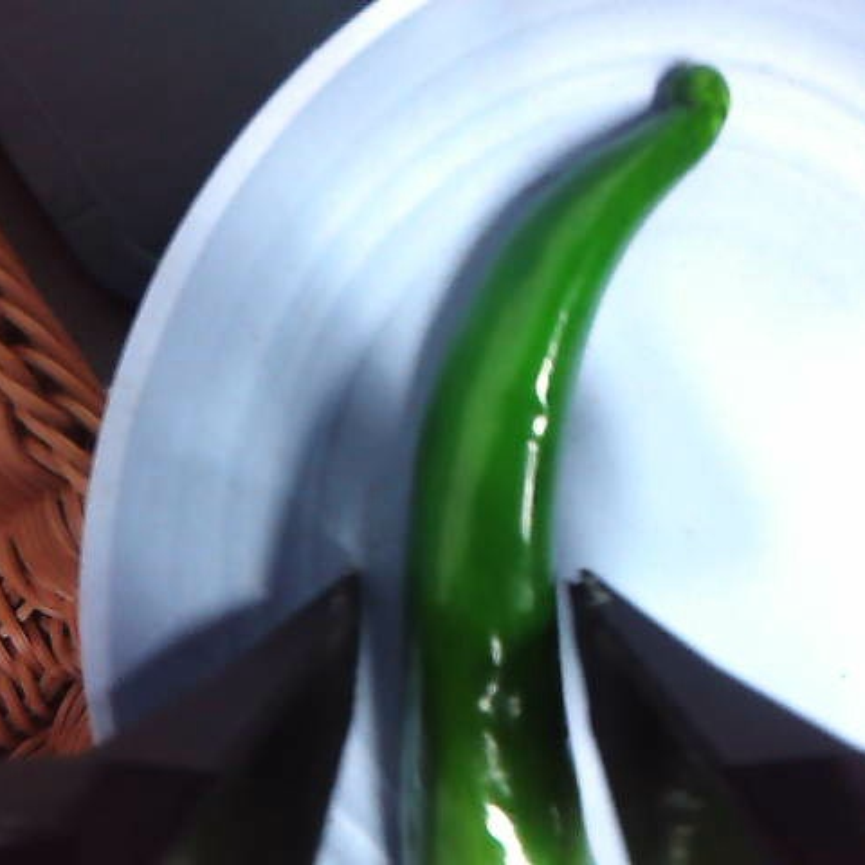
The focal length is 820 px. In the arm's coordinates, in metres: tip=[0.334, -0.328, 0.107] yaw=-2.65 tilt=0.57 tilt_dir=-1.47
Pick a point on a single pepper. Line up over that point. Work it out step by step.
Single pepper: pixel (501, 467)
Where the gripper would land: (468, 598)
Gap right in the image ≈ 0.002 m
Gap up in the image ≈ 0.019 m
Image right, in the arm's axes = (cos(yaw), sin(yaw)) = (cos(-2.65), sin(-2.65)) = (-0.882, -0.472)
Image up, in the arm's axes = (-sin(yaw), cos(yaw)) = (0.472, -0.882)
Move = gap right · image right + gap up · image up = 0.002 · (-0.882, -0.472) + 0.019 · (0.472, -0.882) = (0.007, -0.018) m
Goal = tip + move = (0.334, -0.328) + (0.007, -0.018) = (0.341, -0.346) m
Length of the move = √(0.007² + (-0.018)²) = 0.019 m
Already lined up (within 0.02 m)? 0.019 < 0.02, so yes
